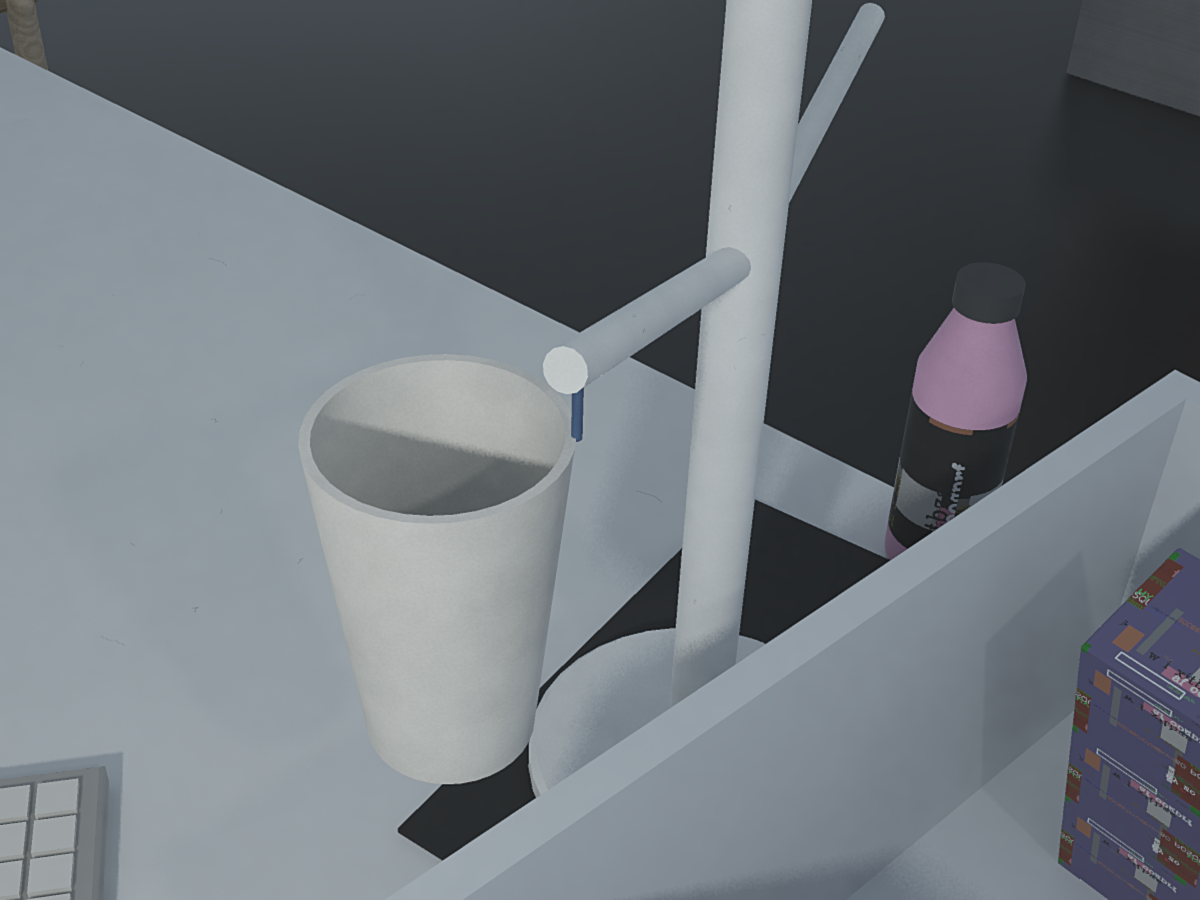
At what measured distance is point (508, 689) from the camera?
45.2cm

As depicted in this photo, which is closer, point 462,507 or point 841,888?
point 462,507

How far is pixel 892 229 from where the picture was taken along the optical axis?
8.031 ft

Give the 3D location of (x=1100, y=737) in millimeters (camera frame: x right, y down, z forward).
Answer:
(176, 101, 559)

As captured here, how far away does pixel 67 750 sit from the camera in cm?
68.4

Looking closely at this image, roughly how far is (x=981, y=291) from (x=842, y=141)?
80.53 inches

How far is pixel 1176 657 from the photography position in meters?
0.524

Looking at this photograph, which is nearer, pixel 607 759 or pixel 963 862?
pixel 607 759

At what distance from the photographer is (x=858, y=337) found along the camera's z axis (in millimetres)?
2211

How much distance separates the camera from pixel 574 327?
2210mm

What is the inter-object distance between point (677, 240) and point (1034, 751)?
1771 mm

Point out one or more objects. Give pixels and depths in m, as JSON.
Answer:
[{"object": "bottle", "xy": [961, 407], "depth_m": 0.715}]

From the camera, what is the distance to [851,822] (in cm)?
59.2

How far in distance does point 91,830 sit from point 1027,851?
0.378 m

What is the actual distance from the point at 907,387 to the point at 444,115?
40.10 inches

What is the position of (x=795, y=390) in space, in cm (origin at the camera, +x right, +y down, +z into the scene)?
(25.9, -7.9, 210.7)

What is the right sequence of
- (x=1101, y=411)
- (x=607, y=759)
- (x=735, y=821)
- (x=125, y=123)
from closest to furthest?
1. (x=607, y=759)
2. (x=735, y=821)
3. (x=125, y=123)
4. (x=1101, y=411)

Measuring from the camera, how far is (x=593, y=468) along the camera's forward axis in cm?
84.7
